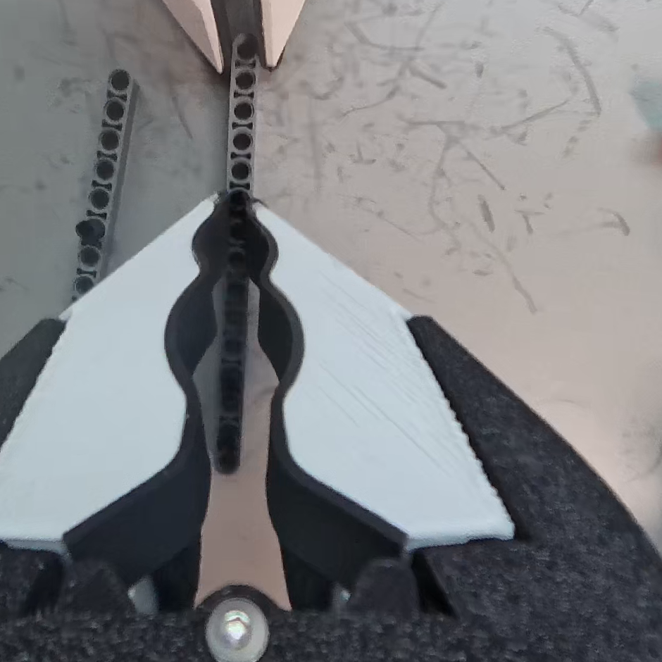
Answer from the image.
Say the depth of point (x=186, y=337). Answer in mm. ~98 mm.
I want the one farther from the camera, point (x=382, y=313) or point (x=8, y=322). Point (x=8, y=322).
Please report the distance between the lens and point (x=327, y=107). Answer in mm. ~155 mm.
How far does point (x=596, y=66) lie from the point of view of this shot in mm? ~163 mm.
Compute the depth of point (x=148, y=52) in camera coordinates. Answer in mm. ~144 mm.
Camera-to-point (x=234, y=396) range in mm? ~163 mm.
